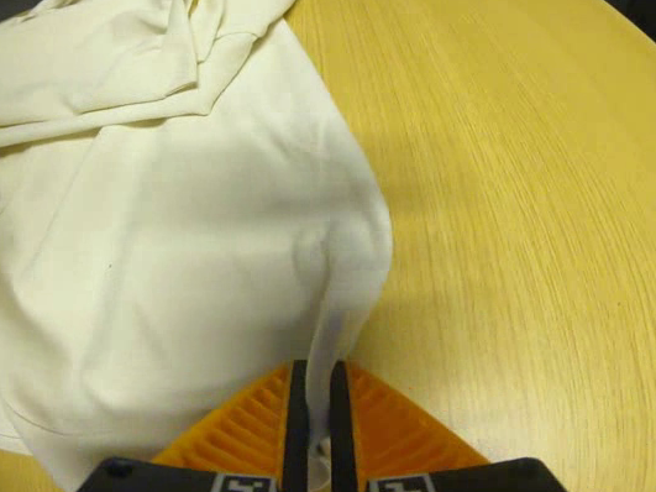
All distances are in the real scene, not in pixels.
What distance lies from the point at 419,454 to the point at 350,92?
0.218 metres

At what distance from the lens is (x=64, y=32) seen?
0.226 meters

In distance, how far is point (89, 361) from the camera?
143 millimetres

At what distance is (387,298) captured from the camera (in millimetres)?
164

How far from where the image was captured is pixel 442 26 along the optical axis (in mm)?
266

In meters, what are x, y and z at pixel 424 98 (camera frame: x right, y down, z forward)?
(0.060, -0.101, 0.223)

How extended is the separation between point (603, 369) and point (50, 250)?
0.275 meters

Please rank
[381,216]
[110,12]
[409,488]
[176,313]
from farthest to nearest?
[110,12], [381,216], [176,313], [409,488]

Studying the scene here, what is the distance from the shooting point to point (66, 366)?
5.53 inches

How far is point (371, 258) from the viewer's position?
17.1cm

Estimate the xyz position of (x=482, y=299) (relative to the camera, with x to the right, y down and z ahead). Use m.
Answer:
(0.067, 0.027, 0.162)

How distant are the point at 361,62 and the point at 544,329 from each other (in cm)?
21.6

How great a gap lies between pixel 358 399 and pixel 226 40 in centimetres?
25.5

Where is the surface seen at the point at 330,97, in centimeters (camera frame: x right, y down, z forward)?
(0.2, -9.9, 21.9)

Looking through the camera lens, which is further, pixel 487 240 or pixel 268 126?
pixel 268 126

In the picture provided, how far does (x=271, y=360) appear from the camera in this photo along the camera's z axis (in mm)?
152

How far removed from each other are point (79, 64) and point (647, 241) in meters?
0.390

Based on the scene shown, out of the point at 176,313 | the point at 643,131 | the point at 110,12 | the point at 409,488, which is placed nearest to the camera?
the point at 409,488

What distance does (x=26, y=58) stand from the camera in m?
0.216

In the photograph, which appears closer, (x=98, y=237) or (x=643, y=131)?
(x=98, y=237)

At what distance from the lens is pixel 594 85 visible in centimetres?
22.8

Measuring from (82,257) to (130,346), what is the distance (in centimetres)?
5.9
